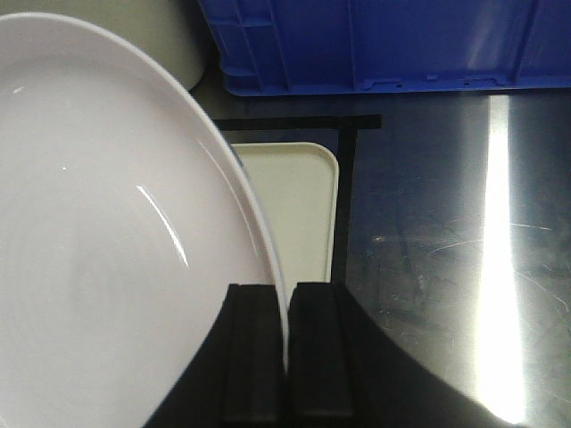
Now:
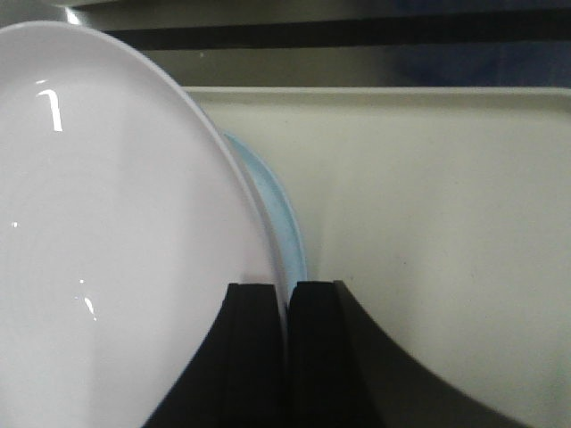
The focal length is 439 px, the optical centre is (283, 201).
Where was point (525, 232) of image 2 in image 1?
[286, 193]
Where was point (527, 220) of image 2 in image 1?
[287, 189]
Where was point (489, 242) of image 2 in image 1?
[271, 199]
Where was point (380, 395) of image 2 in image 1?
on the gripper
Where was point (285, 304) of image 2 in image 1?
on the gripper
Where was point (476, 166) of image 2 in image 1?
[267, 170]
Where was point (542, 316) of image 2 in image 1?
[292, 224]
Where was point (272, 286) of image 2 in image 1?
on the gripper
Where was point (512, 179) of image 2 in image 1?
[281, 173]
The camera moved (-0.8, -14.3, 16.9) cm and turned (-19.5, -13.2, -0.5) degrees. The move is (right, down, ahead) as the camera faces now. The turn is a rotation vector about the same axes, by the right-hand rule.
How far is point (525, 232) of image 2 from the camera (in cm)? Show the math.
Same point in image 1: (286, 193)
Lens distortion: small
With the camera's turn undone = (286, 193) rotated by (19.5, 13.2, 0.5) degrees = (395, 34)
Shift in y = 34 - 232 = -198 px
Pixels from centre = 34 - 201 = -167 px
Depth = (focal length * move down - pixels from centre * move ahead) / shift = (439 * (-14.3) - (-167) * 16.9) / (-198) = (-6277.7 - (-2822.3)) / (-198) = -3455.4 / (-198) = 17.5 cm
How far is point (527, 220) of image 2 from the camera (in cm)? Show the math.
Same point in image 1: (287, 189)
Lens distortion: small
With the camera's turn undone = (287, 189) rotated by (19.5, 13.2, 0.5) degrees = (396, 29)
Shift in y = 29 - 220 = -191 px
Pixels from centre = 29 - 201 = -172 px
Depth = (focal length * move down - pixels from centre * move ahead) / shift = (439 * (-14.3) - (-172) * 16.9) / (-191) = (-6277.7 - (-2906.8)) / (-191) = -3370.9 / (-191) = 17.6 cm
